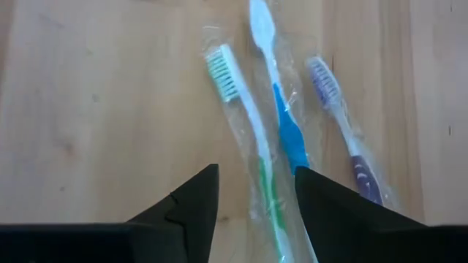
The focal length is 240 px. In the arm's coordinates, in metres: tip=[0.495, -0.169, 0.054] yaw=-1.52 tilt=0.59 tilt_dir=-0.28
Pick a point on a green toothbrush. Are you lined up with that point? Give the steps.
Green toothbrush: pixel (258, 130)
Spot straight below the gripper: (244, 176)
Gap right in the image ≈ 0.007 m
Gap up in the image ≈ 0.026 m
Image right, in the arm's axes = (cos(yaw), sin(yaw)) = (cos(-1.52), sin(-1.52)) = (0.051, -0.999)
Image up, in the arm's axes = (-sin(yaw), cos(yaw)) = (0.999, 0.051)
Move = gap right × image right + gap up × image up = 0.007 × (0.051, -0.999) + 0.026 × (0.999, 0.051) = (0.026, -0.006) m
Target = tip + move = (0.495, -0.169) + (0.026, -0.006) = (0.521, -0.175) m
Length of the move = √(0.026² + (-0.006)²) = 0.027 m
Lined up (within 0.02 m)? 0.027 ≥ 0.02, so no
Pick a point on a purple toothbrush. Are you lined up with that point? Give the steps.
Purple toothbrush: pixel (364, 176)
Spot straight below the gripper: (244, 176)
Gap right in the image ≈ 0.074 m
Gap up in the image ≈ 0.000 m
Image right, in the arm's axes = (cos(yaw), sin(yaw)) = (cos(-1.52), sin(-1.52)) = (0.051, -0.999)
Image up, in the arm's axes = (-sin(yaw), cos(yaw)) = (0.999, 0.051)
Move = gap right × image right + gap up × image up = 0.074 × (0.051, -0.999) + 0.000 × (0.999, 0.051) = (0.004, -0.074) m
Target = tip + move = (0.495, -0.169) + (0.004, -0.074) = (0.499, -0.243) m
Length of the move = √(0.004² + (-0.074)²) = 0.074 m
Lined up (within 0.02 m)? 0.074 ≥ 0.02, so no
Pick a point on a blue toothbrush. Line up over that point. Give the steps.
Blue toothbrush: pixel (281, 109)
Spot straight below the gripper: (244, 176)
Gap right in the image ≈ 0.021 m
Gap up in the image ≈ 0.038 m
Image right, in the arm's axes = (cos(yaw), sin(yaw)) = (cos(-1.52), sin(-1.52)) = (0.051, -0.999)
Image up, in the arm's axes = (-sin(yaw), cos(yaw)) = (0.999, 0.051)
Move = gap right × image right + gap up × image up = 0.021 × (0.051, -0.999) + 0.038 × (0.999, 0.051) = (0.039, -0.019) m
Target = tip + move = (0.495, -0.169) + (0.039, -0.019) = (0.534, -0.188) m
Length of the move = √(0.039² + (-0.019)²) = 0.043 m
Lined up to begin with (within 0.02 m)? 0.043 ≥ 0.02, so no
